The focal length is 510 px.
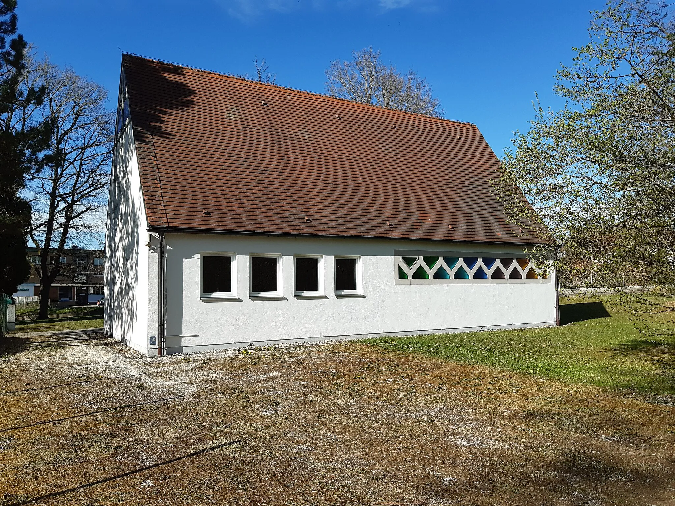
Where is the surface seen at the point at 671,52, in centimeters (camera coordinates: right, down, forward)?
(431, -259, 661)

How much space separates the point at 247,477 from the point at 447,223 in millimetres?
13124

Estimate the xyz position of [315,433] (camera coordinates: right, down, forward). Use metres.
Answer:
(-0.26, 2.15, 6.09)

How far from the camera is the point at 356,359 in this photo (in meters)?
11.5

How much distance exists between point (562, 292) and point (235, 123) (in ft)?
34.4

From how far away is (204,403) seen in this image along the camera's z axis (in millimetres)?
7625

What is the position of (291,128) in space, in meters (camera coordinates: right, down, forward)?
(-1.52, -4.08, 16.88)

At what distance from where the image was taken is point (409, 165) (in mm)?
18266

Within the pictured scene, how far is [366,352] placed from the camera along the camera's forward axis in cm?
1255

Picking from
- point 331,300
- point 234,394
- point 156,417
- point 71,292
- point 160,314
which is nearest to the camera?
point 156,417

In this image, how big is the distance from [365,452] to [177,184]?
9678mm

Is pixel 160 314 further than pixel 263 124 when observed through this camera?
No

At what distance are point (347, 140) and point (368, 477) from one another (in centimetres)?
1445

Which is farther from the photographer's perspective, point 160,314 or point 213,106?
point 213,106

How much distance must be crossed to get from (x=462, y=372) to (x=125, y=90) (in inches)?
496

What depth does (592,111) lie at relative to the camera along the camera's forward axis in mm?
7520

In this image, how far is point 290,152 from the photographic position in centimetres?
1605

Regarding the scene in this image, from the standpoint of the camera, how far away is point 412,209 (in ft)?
54.3

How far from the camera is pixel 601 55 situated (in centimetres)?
745

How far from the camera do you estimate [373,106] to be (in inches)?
789

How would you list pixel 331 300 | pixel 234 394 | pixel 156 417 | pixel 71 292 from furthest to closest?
pixel 71 292 > pixel 331 300 > pixel 234 394 > pixel 156 417

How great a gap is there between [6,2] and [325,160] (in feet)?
31.8

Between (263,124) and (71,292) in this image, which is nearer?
(263,124)
